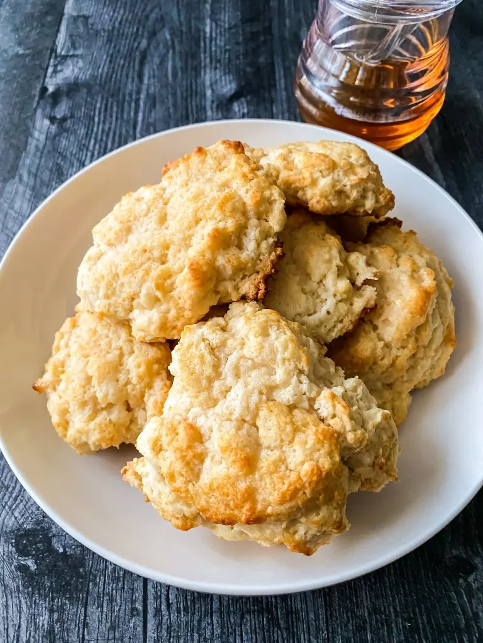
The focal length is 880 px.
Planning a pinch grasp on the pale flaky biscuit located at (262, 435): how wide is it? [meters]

Probably around 0.069 meters.

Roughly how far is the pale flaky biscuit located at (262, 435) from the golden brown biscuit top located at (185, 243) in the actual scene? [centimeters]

I'd say 6.4 centimeters.

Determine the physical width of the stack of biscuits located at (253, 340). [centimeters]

Around 12.8 centimeters, I'd say.

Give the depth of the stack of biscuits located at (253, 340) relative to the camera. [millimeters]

Around 255 millimeters.

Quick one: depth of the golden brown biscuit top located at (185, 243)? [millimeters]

That's 268 millimeters.

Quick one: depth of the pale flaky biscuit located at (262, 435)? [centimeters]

24.8 centimeters or so.

